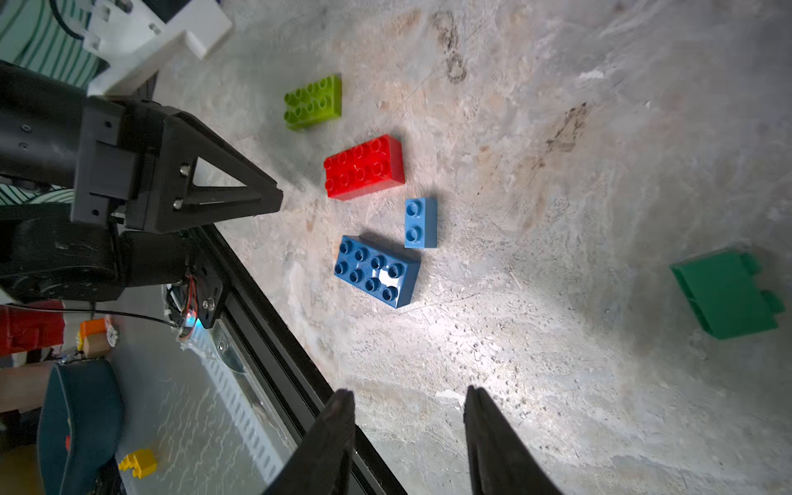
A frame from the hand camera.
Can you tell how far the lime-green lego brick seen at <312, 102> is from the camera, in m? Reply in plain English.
Looking through the camera, the lime-green lego brick seen at <312, 102> is about 0.24m away.
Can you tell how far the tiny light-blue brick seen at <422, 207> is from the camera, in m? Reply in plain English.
Looking through the camera, the tiny light-blue brick seen at <422, 207> is about 0.18m away.
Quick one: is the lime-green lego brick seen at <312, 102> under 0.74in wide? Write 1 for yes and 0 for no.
0
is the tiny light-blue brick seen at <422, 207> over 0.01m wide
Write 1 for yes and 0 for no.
1
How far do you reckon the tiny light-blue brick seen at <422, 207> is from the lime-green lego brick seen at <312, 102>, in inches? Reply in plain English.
The tiny light-blue brick seen at <422, 207> and the lime-green lego brick seen at <312, 102> are 6in apart.
